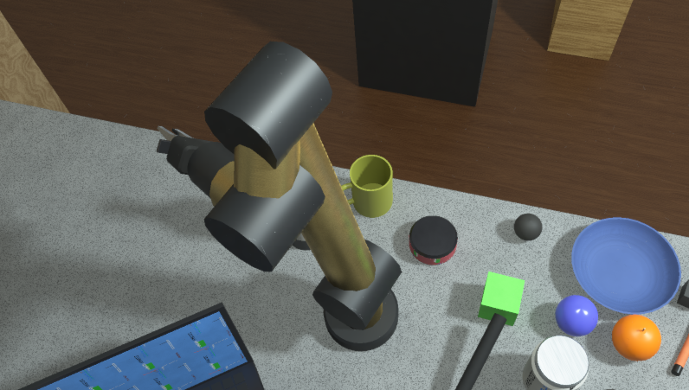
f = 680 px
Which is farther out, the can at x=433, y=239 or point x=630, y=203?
point x=630, y=203
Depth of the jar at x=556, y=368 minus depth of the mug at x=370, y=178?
-288 millimetres
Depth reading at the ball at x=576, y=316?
1077 millimetres
